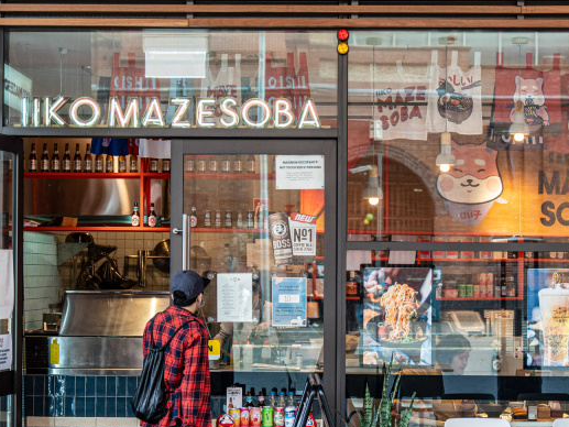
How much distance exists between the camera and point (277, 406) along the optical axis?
18.8 feet

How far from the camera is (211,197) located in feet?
19.4

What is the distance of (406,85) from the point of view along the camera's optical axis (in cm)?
581

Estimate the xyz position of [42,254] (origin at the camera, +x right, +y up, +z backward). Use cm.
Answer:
(-257, -44, -935)

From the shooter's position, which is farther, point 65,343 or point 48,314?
point 48,314

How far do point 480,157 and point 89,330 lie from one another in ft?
13.8

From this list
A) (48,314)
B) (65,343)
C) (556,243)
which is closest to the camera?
(556,243)

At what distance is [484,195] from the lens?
575cm

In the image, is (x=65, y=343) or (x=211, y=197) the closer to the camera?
(x=211, y=197)

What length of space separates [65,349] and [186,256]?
2282mm

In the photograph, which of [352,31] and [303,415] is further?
[352,31]

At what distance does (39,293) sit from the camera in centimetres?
915

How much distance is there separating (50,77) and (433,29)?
2.64 meters

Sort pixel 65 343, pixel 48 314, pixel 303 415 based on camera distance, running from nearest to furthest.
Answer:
1. pixel 303 415
2. pixel 65 343
3. pixel 48 314

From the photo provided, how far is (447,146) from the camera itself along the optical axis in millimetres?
5787

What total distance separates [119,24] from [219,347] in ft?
7.59

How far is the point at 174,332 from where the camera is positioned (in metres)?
5.14

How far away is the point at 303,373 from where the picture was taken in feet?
19.2

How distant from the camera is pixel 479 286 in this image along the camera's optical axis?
5721 mm

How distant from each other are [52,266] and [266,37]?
4.70 m

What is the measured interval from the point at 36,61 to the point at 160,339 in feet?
7.29

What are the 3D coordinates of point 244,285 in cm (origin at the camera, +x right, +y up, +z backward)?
(-27, -50, -590)

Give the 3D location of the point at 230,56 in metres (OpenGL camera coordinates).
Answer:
(-0.37, 1.08, -5.93)
